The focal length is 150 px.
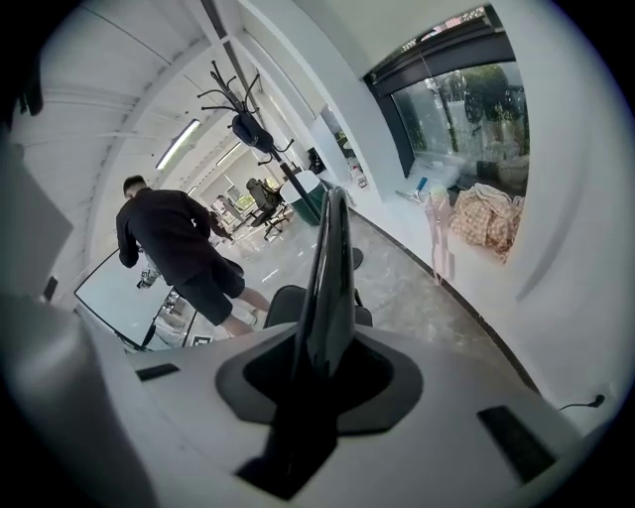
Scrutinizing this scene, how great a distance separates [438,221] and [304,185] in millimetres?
2055

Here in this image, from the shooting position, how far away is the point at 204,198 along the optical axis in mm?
4632

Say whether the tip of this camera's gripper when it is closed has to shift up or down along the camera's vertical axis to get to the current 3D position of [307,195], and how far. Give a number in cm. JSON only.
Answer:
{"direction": "up", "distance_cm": 43.5}

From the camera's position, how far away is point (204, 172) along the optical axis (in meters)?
4.072

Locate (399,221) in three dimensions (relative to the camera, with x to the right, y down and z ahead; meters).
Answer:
(0.529, -0.191, 0.905)

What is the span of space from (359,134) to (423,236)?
2.198 ft

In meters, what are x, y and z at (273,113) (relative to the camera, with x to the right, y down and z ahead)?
(-0.931, -2.824, 2.374)

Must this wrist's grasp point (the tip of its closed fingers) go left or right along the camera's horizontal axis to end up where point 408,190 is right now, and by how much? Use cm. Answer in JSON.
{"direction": "right", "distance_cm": 57.5}

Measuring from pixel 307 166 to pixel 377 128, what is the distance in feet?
8.834

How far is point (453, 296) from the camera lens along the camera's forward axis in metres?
0.682

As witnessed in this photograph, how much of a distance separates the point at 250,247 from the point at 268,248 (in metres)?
0.987

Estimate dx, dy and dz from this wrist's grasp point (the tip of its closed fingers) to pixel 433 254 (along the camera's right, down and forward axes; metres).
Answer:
(0.614, -0.034, 0.577)

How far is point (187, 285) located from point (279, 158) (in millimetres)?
947

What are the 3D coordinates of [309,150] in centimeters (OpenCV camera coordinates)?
(-20.4, -214.7, 285.0)

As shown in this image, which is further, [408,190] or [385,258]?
[385,258]

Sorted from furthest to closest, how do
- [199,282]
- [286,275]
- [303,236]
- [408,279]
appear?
[303,236] → [286,275] → [408,279] → [199,282]

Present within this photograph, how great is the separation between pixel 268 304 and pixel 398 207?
1.226 meters

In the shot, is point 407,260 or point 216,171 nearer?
point 407,260

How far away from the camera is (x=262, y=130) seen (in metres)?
0.694

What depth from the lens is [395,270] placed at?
105.7 cm

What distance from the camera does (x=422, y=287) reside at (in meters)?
0.853

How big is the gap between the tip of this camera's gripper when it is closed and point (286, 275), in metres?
1.774

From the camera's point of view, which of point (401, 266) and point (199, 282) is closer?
point (199, 282)

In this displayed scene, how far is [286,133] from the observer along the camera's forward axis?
2.650 m

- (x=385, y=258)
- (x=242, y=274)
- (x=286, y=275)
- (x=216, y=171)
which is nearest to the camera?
(x=385, y=258)

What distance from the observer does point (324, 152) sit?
1.482 metres

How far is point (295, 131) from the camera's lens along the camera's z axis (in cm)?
259.0
